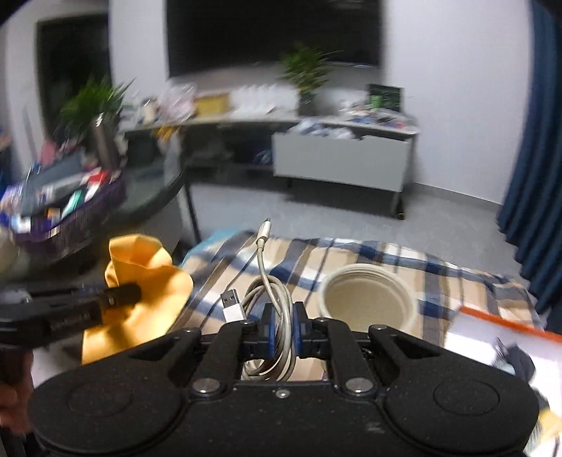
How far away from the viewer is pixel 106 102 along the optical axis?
604 millimetres

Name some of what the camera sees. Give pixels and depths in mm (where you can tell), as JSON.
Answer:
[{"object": "plaid blanket", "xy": [351, 257], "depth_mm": 400}, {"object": "beige cup", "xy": [367, 299], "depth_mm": 246}, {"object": "coiled cable", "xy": [270, 299]}]

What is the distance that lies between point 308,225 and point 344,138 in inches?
16.83

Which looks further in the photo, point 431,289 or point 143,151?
point 143,151

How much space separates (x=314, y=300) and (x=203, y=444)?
31.2 cm

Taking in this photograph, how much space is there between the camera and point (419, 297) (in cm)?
33.0

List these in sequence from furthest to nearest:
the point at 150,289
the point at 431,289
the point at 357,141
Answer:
the point at 357,141, the point at 431,289, the point at 150,289

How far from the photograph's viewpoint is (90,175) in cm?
44.5

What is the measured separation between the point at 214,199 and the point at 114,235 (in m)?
1.060

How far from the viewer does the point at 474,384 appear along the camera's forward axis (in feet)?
0.152

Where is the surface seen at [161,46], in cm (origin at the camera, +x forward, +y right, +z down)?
(133.4, -89.6, -146.1)

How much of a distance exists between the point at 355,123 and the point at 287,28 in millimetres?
707

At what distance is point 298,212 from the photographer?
4.267ft

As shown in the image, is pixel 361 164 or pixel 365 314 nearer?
pixel 365 314

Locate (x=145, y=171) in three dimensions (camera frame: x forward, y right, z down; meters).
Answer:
(0.636, -0.384, -0.210)

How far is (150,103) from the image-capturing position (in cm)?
135.4

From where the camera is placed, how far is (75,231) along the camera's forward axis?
0.352m

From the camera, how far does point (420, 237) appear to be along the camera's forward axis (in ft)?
3.659
